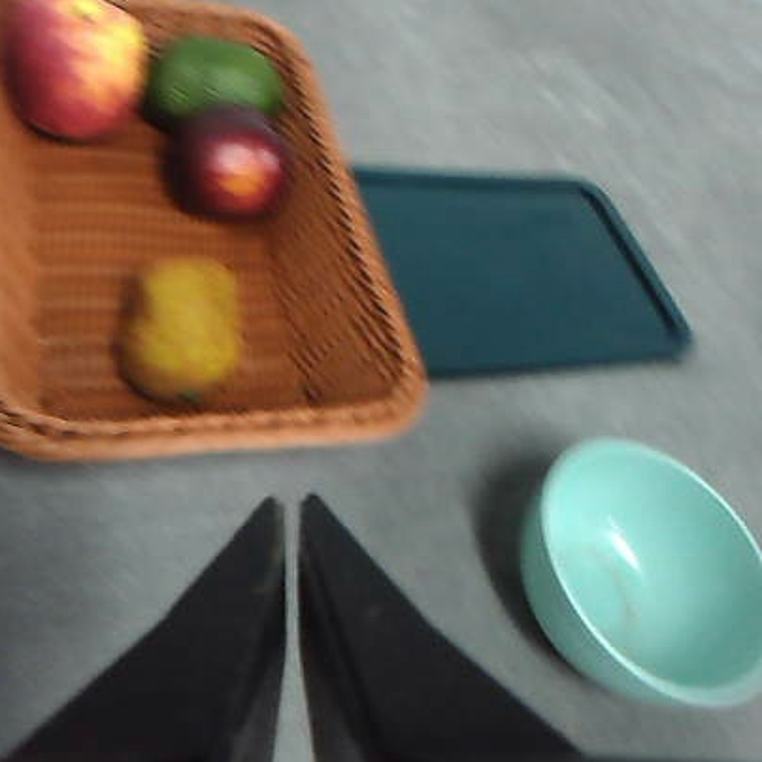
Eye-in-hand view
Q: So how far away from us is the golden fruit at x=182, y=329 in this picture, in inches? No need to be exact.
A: 15 in.
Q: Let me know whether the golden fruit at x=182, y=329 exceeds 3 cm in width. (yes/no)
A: Yes.
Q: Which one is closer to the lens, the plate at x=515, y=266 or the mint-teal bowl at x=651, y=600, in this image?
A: The mint-teal bowl.
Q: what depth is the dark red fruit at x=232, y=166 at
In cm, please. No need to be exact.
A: 44 cm.
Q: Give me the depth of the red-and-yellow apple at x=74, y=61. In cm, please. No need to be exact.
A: 43 cm.
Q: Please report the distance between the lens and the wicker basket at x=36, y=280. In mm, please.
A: 412 mm.
